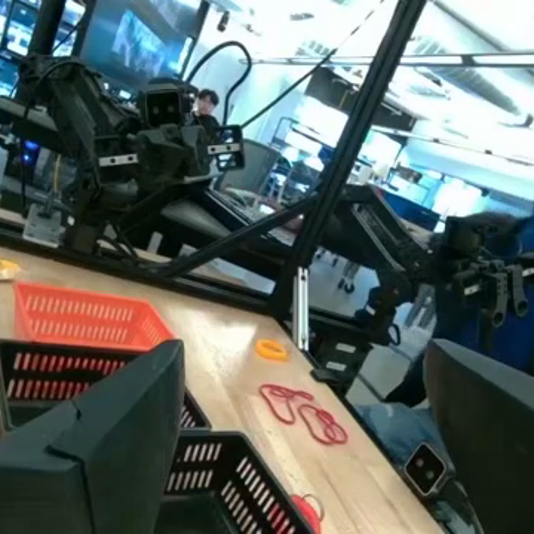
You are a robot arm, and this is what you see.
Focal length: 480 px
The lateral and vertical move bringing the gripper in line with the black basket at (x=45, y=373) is 19.6 cm to the left and 16.8 cm down.
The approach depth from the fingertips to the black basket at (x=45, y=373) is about 26.1 cm.
